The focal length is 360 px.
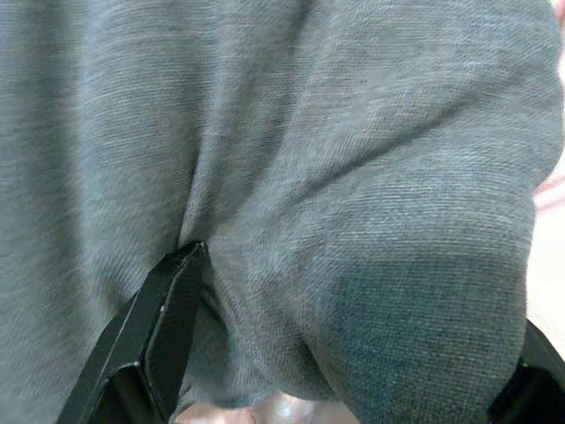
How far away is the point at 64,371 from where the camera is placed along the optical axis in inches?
3.72

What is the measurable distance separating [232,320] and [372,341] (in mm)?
49

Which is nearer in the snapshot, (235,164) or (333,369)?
(333,369)

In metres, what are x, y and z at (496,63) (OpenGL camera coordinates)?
(0.041, 0.028, -0.069)

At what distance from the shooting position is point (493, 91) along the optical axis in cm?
6.9

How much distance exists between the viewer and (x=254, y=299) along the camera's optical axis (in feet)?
0.288

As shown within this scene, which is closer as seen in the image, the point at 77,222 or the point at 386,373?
the point at 386,373

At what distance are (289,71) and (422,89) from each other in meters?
0.031

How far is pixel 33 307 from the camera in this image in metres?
0.091

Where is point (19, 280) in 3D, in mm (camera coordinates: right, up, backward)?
(-65, -18, -90)

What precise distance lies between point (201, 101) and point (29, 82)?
0.043 m

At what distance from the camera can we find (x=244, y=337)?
9.6 centimetres

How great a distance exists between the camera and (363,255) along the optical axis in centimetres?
6.3

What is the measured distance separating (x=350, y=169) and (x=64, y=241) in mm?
73

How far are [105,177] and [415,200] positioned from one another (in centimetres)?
6.8

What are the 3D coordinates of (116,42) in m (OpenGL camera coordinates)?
(-0.036, 0.036, -0.079)

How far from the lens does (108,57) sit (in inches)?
3.16

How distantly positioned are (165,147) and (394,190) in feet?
0.175

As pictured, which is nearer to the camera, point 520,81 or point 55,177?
point 520,81

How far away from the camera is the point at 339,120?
77mm

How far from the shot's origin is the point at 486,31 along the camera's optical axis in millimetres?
70
